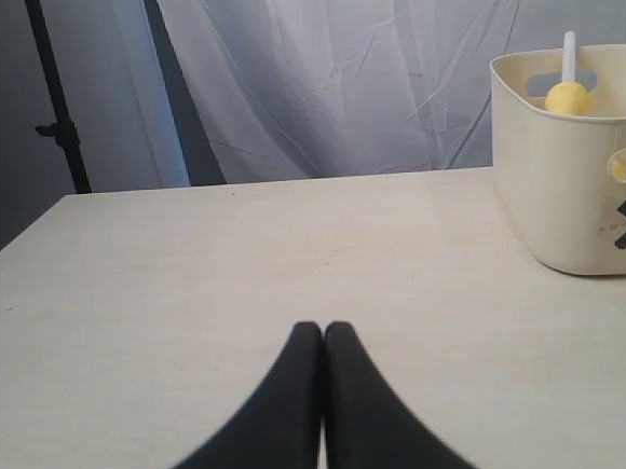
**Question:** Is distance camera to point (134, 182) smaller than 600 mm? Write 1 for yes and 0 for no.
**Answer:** 0

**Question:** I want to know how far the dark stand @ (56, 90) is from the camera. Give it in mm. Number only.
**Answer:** 785

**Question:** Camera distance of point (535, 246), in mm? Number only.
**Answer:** 471

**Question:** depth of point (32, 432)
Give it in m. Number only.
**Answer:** 0.375

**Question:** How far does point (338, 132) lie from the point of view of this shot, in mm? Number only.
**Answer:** 867

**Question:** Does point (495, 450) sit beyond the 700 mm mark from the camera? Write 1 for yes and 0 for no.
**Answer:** 0

